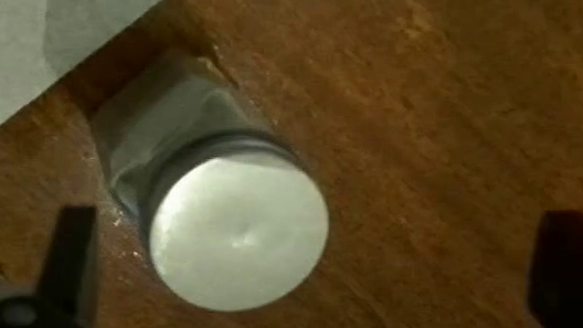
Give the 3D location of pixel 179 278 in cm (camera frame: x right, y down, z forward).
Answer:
(-2.6, 2.7, 18.5)

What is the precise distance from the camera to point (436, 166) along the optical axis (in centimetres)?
32.1

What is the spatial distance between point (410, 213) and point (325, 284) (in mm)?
42

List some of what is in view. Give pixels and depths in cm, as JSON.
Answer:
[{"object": "table", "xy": [438, 116], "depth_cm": 31.5}]

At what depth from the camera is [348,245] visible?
318mm

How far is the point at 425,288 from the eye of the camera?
1.096ft

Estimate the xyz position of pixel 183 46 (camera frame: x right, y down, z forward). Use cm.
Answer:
(-3.7, -4.1, 27.7)

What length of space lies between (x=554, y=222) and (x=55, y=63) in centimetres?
16.8

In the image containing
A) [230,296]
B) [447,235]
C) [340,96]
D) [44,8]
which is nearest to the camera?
[230,296]

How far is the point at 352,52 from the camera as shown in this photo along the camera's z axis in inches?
11.70

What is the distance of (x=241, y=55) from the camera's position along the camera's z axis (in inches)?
11.20

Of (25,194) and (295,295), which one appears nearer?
(25,194)

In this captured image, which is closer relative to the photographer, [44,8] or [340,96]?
[44,8]

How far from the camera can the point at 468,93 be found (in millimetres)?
316

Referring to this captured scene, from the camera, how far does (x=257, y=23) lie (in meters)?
0.283

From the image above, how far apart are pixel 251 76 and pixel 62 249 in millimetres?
163

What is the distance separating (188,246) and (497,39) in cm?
17.6

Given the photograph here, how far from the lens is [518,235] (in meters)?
0.340
